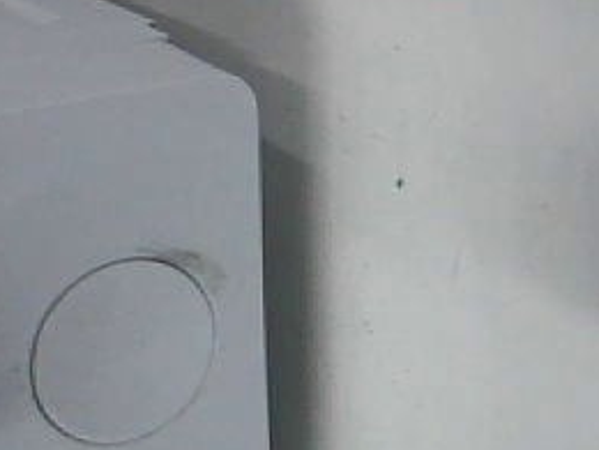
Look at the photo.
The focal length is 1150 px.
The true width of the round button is 3.5 centimeters.
